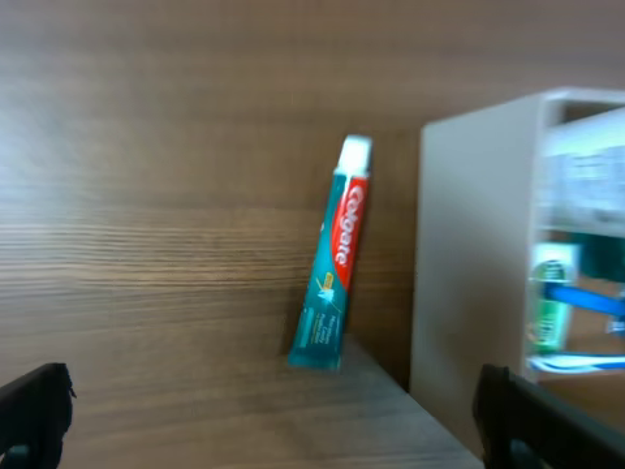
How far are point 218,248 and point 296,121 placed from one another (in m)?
0.091

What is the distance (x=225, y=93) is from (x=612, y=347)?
0.345m

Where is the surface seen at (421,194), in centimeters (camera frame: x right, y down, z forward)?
(7.0, -2.6, 28.3)

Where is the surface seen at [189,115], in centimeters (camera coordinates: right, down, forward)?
(-7.3, -7.0, 24.4)

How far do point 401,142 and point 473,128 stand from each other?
0.059 m

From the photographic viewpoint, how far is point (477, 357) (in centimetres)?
22.7

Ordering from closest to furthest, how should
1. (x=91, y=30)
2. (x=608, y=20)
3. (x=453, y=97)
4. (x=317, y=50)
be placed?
1. (x=91, y=30)
2. (x=317, y=50)
3. (x=453, y=97)
4. (x=608, y=20)

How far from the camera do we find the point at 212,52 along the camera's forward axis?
0.244m

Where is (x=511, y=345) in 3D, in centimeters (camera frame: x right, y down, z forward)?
(9.2, 5.2, 20.4)

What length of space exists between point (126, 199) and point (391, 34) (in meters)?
0.194

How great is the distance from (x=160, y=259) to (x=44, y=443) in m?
0.171

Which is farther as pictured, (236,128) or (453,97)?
(453,97)

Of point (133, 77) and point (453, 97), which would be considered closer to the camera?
point (133, 77)

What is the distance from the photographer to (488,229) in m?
0.218

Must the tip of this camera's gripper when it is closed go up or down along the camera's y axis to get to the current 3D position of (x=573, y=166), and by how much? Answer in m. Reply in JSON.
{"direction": "up", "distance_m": 0.064}

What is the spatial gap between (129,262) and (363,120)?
0.555 ft

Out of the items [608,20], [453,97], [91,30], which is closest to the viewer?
[91,30]

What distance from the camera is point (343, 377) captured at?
0.285 metres

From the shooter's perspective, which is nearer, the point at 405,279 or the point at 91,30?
the point at 91,30

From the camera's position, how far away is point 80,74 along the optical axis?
0.225 metres

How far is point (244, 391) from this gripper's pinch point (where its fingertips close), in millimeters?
188

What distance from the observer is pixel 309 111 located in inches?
10.35

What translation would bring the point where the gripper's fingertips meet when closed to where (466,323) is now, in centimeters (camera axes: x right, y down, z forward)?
(9.2, 1.4, 14.2)

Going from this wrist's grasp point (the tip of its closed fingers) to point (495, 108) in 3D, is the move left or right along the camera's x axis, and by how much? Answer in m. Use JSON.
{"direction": "right", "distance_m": 0.098}

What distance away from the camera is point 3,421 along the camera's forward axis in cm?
6.9

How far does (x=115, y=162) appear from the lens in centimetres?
23.5

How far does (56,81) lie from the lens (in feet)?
0.729
